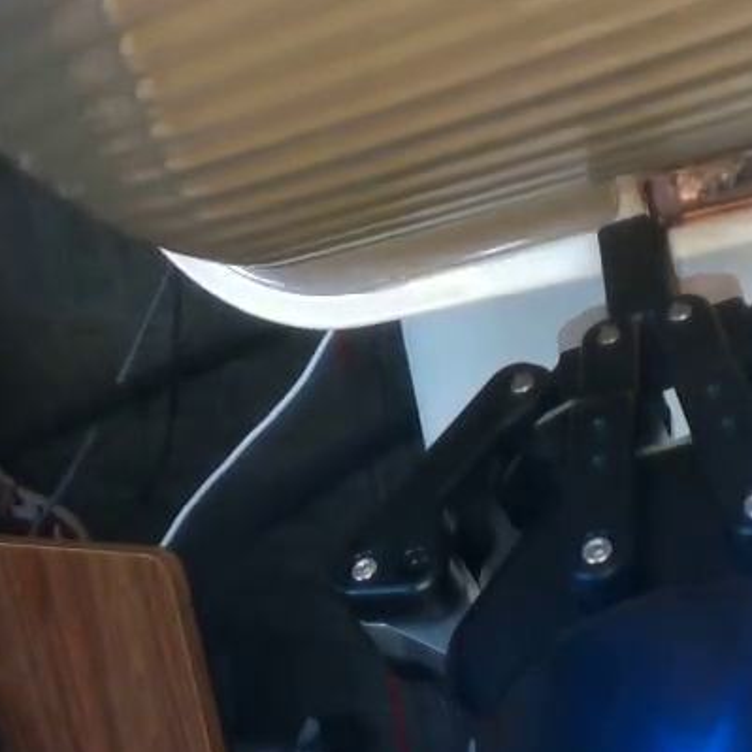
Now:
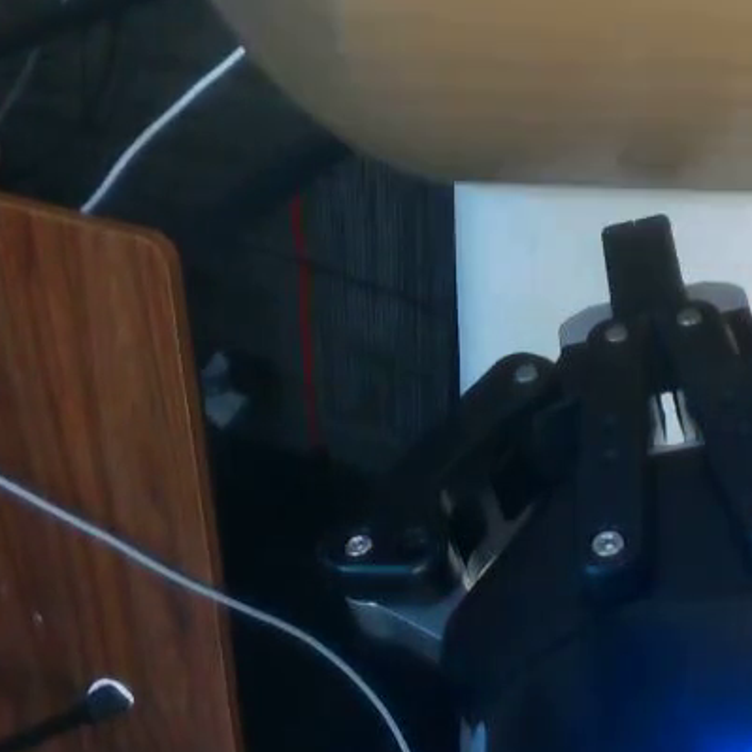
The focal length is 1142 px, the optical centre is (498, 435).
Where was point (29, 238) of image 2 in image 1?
[43, 577]
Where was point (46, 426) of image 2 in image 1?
out of view
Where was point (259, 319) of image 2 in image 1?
[346, 674]
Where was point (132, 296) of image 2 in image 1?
[142, 619]
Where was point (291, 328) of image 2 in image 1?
[378, 679]
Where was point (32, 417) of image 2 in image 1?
out of view
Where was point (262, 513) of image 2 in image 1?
out of view
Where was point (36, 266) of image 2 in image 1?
[52, 605]
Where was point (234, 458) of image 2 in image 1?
out of view
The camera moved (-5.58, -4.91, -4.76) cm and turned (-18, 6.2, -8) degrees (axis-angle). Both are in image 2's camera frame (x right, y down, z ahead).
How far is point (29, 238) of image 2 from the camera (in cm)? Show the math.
Same point in image 1: (43, 577)
Lens distortion: small
With the camera's turn undone = (43, 577) rotated by (18, -6.2, 8) degrees = (-109, 134)
Parallax in x = -109 - 29 = -138 px
Pixels from centre = -109 - 498 = -607 px
Depth = (focal length * move right - pixels from centre * move ahead) / parallax = (1142 * (-5.58) - (-607) * (-4.76)) / (-138) = (-6372.36 - 2889.32) / (-138) = -9261.68 / (-138) = 67.1 cm
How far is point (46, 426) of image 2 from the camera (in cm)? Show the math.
Same point in image 1: out of view, so can't triangulate
Depth ~ 75.2 cm
